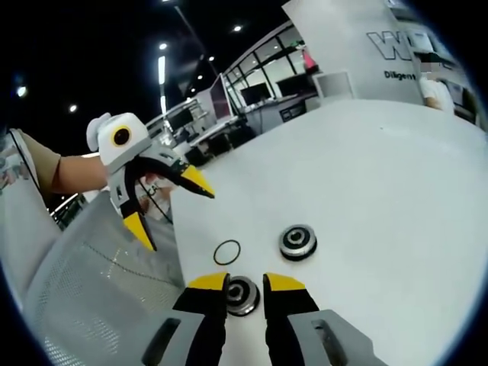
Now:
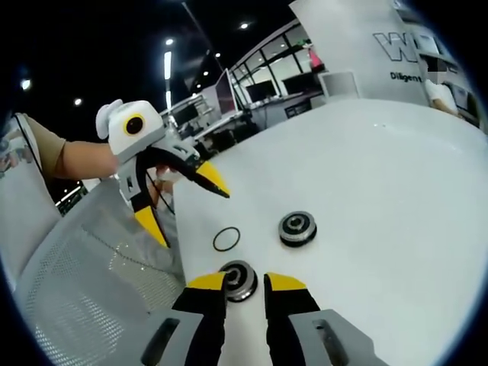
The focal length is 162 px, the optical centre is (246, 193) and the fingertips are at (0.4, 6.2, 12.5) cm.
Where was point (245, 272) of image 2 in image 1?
[248, 288]
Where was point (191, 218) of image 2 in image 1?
[189, 229]
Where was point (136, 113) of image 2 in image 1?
[123, 125]
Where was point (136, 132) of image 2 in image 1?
[124, 143]
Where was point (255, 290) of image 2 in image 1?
[258, 304]
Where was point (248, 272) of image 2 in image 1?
[251, 288]
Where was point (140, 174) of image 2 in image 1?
[129, 183]
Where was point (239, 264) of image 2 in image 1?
[241, 280]
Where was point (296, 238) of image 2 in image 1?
[297, 252]
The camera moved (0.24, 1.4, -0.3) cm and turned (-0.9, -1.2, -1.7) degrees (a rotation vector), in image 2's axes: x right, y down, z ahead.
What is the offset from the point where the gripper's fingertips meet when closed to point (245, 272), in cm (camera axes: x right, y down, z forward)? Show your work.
Match in image 1: (248, 288)
Lens distortion: too large to triangulate
Depth ≈ 14.2 cm
Right of the camera ≈ 0.0 cm
Down from the camera ≈ 7.6 cm
From the fingertips = (right, down, depth) − fingertips = (0.0, 7.6, 14.2) − (0.4, 6.2, 12.5) = (-0.4, 1.4, 1.7) cm
Between the fingers? no
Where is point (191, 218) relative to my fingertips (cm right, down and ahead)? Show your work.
Match in image 1: (189, 229)
Lens distortion: small
Corrected for the turn = (189, 229) rotated by (0.9, 1.2, 1.7) degrees = (192, 224)
Shift in y = 224 − 218 = 6 px, too small to triangulate
Depth ≈ 30.4 cm
Right of the camera ≈ -10.9 cm
Down from the camera ≈ 4.9 cm
From the fingertips = (right, down, depth) − fingertips = (-10.9, 4.9, 30.4) − (0.4, 6.2, 12.5) = (-11.3, -1.3, 17.9) cm
Between the fingers? no
